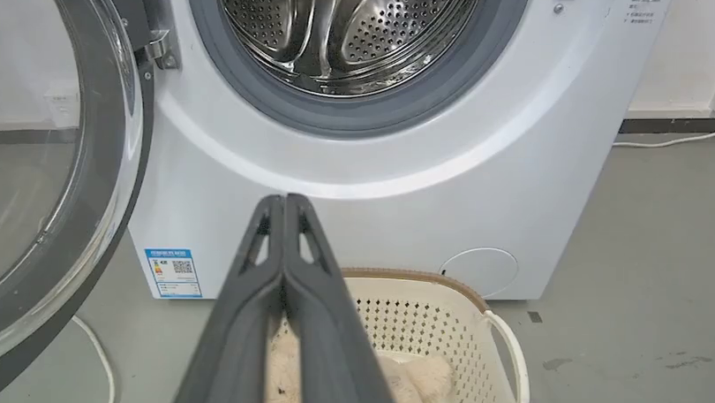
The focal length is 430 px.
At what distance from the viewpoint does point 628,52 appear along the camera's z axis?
465 mm

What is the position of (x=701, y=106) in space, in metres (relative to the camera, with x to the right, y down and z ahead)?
(0.851, -0.237, 1.156)

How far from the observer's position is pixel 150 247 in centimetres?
58.6

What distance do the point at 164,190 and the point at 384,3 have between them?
0.510 metres

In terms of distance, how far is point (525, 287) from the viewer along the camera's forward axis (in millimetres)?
696

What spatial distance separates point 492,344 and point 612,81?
1.024 feet

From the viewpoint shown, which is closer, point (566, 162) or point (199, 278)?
point (566, 162)

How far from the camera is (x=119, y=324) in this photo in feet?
2.135

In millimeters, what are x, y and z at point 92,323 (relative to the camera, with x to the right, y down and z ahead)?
(-429, 200, 650)

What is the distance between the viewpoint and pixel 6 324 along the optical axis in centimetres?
24.8

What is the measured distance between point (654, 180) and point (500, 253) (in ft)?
2.000

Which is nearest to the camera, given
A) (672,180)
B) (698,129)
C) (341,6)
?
(341,6)

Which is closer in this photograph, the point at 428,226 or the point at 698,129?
the point at 428,226

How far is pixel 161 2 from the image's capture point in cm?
40.0

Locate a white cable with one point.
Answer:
[111, 397]

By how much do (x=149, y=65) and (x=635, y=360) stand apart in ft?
2.489

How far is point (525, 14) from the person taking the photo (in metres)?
0.455

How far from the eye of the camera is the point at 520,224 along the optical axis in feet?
1.991
